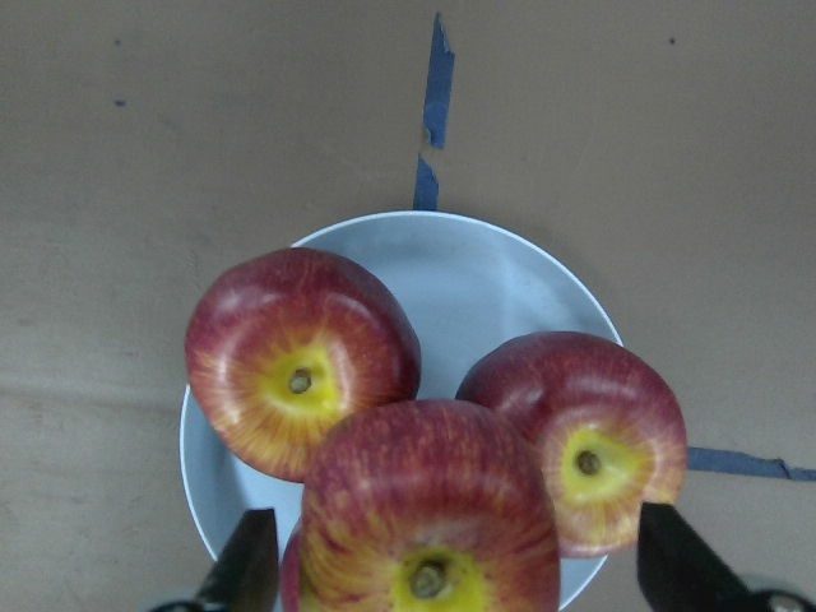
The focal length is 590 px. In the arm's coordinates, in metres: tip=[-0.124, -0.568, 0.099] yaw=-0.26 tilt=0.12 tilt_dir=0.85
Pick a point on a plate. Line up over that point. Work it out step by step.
Plate: pixel (474, 286)
Going straight down, the gripper lands at: (454, 520)
Offset right in the picture ≈ 0.018 m
Offset up in the picture ≈ 0.067 m
Picture right, in the arm's axes = (cos(yaw), sin(yaw)) = (cos(-0.26), sin(-0.26)) = (0.966, -0.257)
Picture up, in the arm's axes = (-sin(yaw), cos(yaw)) = (0.257, 0.966)
Move = offset right · picture right + offset up · picture up = 0.018 · (0.966, -0.257) + 0.067 · (0.257, 0.966) = (0.035, 0.060) m
Target = tip + move = (-0.124, -0.568) + (0.035, 0.060) = (-0.089, -0.508) m
Length of the move = √(0.035² + 0.060²) = 0.069 m
Already lined up (within 0.02 m)? 0.069 ≥ 0.02, so no
